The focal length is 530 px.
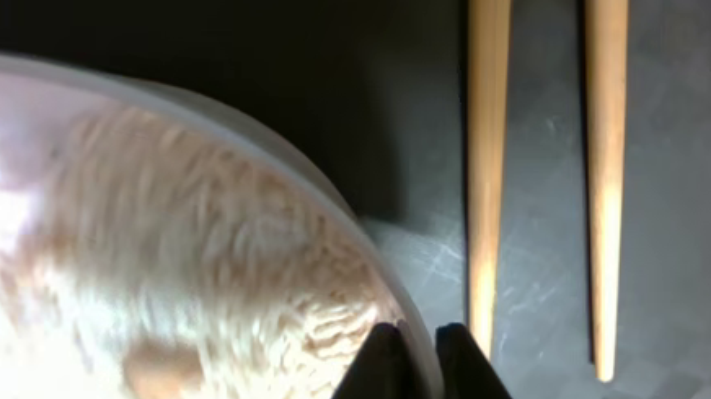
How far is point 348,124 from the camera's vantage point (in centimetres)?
10.3

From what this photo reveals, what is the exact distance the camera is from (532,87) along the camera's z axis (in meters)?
0.100

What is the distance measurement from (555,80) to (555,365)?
0.073 meters

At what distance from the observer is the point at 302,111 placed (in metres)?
0.101

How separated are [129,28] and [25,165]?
3.2 centimetres

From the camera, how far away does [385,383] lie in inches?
2.83

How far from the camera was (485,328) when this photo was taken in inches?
4.80

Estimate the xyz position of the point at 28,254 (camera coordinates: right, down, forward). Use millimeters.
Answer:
(-62, 10, 109)

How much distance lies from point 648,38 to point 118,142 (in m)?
0.102

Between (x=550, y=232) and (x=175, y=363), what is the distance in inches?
3.34

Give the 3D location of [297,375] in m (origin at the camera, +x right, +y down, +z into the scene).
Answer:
(-0.012, 0.037, 0.115)

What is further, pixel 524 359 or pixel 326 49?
pixel 524 359

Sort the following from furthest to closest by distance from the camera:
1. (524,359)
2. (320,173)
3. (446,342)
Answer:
(524,359)
(320,173)
(446,342)

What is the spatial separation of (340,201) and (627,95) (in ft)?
0.204

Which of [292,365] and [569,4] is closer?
[569,4]

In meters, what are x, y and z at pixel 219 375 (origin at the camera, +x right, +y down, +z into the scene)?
(-0.028, 0.037, 0.117)

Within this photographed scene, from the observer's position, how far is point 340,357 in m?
0.113

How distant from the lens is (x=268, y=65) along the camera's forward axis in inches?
3.85

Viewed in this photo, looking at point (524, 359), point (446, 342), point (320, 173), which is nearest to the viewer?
point (446, 342)

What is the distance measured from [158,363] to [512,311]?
0.256 ft

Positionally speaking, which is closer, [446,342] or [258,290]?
[446,342]

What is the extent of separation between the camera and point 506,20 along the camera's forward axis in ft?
0.299

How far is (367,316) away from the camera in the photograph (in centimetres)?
10.8
